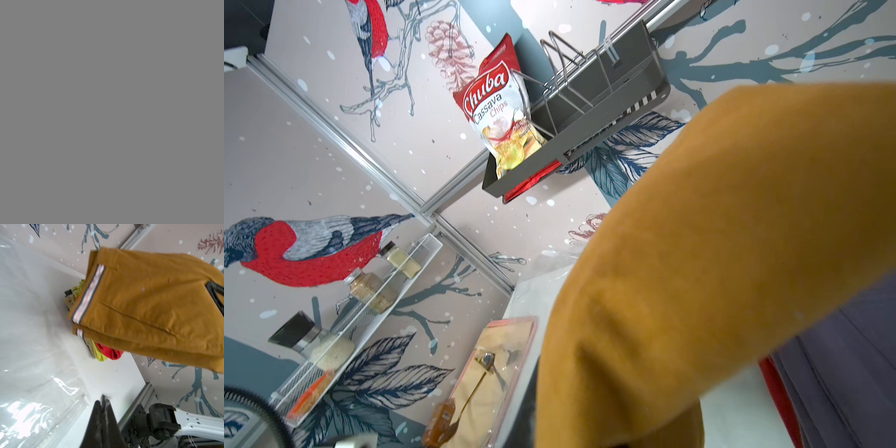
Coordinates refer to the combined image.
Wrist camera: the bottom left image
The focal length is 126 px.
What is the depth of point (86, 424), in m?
0.342
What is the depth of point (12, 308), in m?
0.339
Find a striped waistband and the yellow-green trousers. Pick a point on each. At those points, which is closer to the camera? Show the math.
Striped waistband: pixel (91, 289), depth ≈ 25.0 cm
Yellow-green trousers: pixel (98, 356), depth ≈ 44.3 cm
Comparison: 25.0 < 44.3
Closer to the camera: striped waistband
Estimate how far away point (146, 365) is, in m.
0.758
